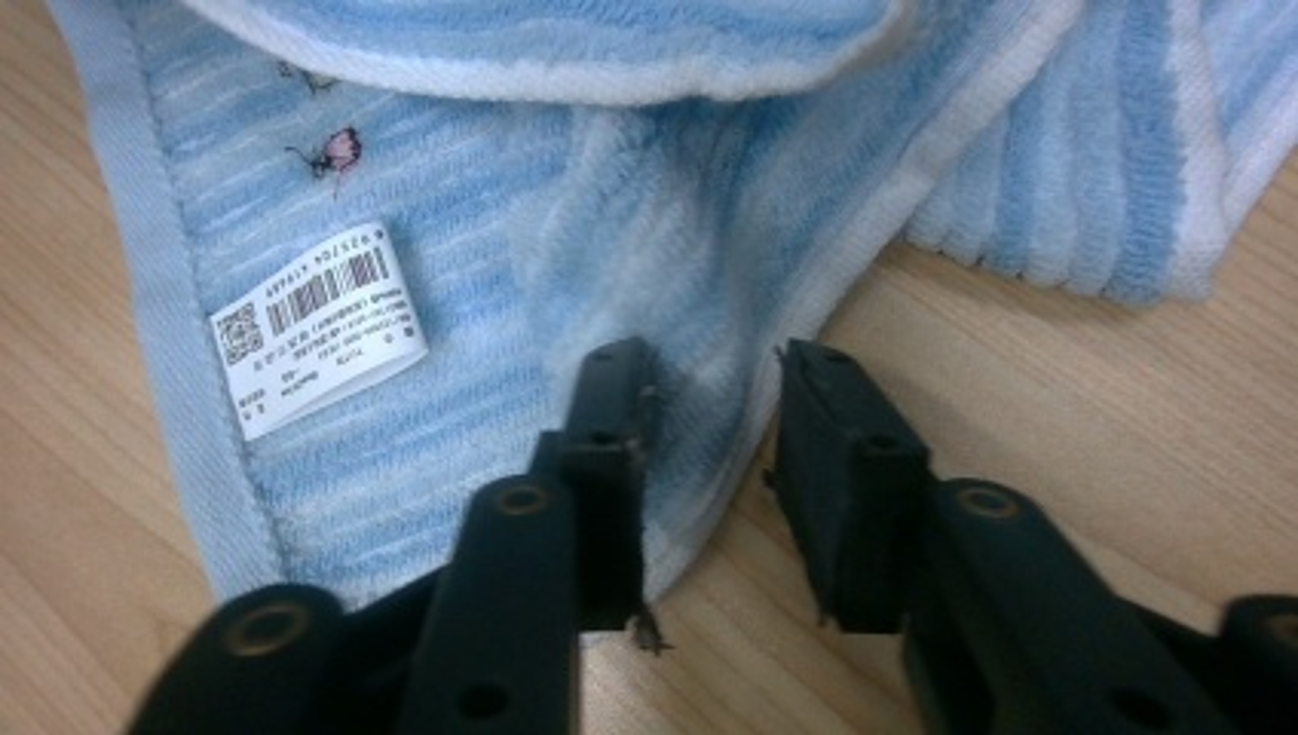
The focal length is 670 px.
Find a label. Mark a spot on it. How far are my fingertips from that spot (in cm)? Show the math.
Where the fingertips would meet: at (700, 405), depth: about 11.2 cm
Label: at (313, 329), depth: about 12.6 cm
Forward = object depth - fingertip depth = 12.6 - 11.2 = 1.4 cm
Right of the fingertips: about -7.3 cm
Down from the fingertips: about -1.4 cm
Total distance = sqrt(forward^2 + right^2 + down^2) = sqrt(1.4^2 + (-7.3)^2 + (-1.4)^2) = 7.6 cm
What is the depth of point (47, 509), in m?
0.128
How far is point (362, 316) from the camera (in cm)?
12.6
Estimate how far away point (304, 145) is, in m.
0.132
